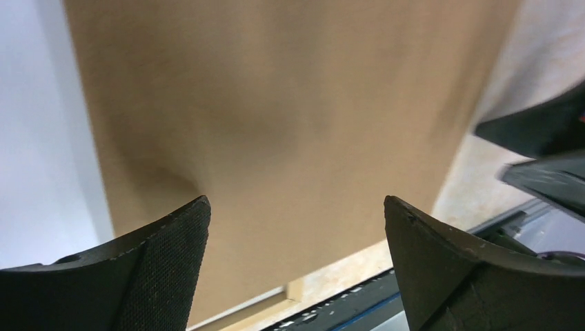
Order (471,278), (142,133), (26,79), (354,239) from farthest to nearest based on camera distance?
1. (354,239)
2. (142,133)
3. (26,79)
4. (471,278)

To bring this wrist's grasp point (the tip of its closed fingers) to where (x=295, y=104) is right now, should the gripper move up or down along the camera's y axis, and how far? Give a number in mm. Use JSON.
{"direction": "up", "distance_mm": 57}

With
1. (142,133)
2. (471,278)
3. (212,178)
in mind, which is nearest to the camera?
(471,278)

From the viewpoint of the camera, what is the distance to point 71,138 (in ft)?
0.434

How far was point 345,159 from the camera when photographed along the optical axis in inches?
8.99

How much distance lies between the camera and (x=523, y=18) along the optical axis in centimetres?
25.2

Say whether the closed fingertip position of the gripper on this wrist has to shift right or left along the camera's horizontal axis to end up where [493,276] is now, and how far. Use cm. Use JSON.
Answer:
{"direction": "right", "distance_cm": 4.4}

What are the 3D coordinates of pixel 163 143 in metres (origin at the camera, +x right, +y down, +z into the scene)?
(-0.069, -0.011, 0.154)

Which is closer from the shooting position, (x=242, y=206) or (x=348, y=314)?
(x=242, y=206)

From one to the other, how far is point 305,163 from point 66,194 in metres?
0.137

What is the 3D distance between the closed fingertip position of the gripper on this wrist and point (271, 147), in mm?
52

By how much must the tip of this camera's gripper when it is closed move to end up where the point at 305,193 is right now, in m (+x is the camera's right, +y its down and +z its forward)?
(0.006, 0.002, 0.075)

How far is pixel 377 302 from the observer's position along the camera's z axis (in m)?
0.401

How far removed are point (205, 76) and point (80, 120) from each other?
0.192 feet

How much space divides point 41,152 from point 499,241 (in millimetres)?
567

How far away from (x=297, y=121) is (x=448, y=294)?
129 mm

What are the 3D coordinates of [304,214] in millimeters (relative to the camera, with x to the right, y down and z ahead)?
(6, 39, 236)

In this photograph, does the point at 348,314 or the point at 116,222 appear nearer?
the point at 116,222

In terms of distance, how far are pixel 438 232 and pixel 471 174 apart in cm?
30.5

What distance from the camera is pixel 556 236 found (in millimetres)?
671

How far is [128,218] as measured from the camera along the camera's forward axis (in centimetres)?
16.5

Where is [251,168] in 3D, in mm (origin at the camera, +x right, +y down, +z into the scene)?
(-29, 2, 189)

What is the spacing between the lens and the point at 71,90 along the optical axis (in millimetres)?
124

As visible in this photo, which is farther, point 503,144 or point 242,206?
point 503,144

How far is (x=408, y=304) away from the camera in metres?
0.117

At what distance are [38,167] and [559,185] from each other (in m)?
0.315

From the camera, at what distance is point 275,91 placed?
170 millimetres
